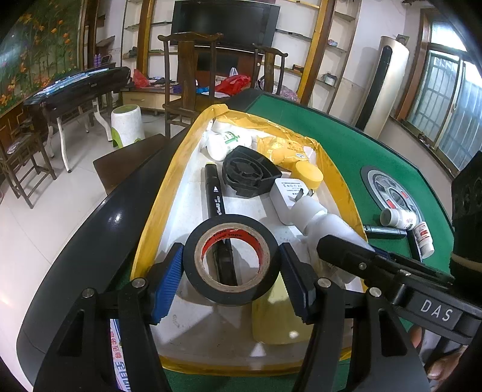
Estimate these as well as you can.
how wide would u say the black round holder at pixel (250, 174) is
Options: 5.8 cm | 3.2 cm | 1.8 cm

5.8 cm

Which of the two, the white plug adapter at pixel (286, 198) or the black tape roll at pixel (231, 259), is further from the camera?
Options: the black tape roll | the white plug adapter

the white plug adapter

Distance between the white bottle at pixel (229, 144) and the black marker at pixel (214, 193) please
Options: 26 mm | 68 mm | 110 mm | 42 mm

68 mm

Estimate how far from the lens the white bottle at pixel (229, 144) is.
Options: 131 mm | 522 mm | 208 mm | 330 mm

208 mm

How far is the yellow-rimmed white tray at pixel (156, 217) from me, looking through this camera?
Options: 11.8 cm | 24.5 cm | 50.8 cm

11.8 cm

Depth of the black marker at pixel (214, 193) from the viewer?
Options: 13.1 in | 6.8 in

6.8 in

